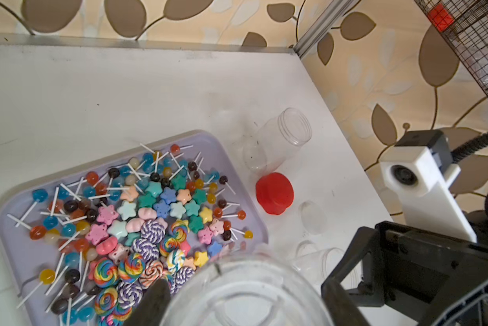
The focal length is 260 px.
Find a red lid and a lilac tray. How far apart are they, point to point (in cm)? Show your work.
Red lid: pixel (275, 193), depth ~ 47.5 cm
Lilac tray: pixel (26, 256), depth ~ 28.3 cm
Difference across the image ~ 28.9 cm
Depth difference = 47.5 - 28.3 = 19.2 cm
Distance = sqrt(difference across the image**2 + depth difference**2) = sqrt(28.9**2 + 19.2**2) = 34.7 cm
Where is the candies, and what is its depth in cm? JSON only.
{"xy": [136, 227], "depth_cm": 34.0}
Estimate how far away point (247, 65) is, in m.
0.657
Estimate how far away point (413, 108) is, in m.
0.671
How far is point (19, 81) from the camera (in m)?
0.360
